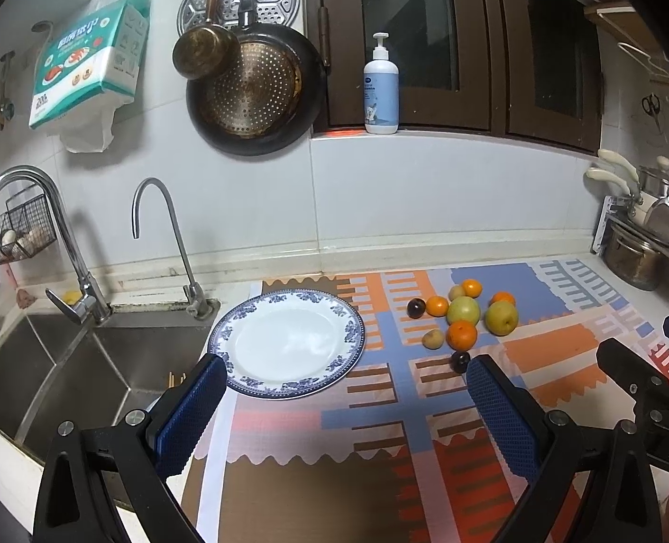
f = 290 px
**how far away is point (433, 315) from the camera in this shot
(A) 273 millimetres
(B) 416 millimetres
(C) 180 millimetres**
(B)

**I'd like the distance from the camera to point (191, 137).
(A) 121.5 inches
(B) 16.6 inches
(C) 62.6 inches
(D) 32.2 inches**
(B)

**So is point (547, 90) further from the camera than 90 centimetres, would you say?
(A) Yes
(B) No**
(B)

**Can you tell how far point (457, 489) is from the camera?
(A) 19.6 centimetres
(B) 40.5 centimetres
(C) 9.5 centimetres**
(A)

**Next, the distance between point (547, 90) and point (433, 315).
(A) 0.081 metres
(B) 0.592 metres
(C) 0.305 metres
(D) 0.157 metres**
(B)

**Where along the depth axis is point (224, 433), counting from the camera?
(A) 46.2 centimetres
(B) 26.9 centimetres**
(B)

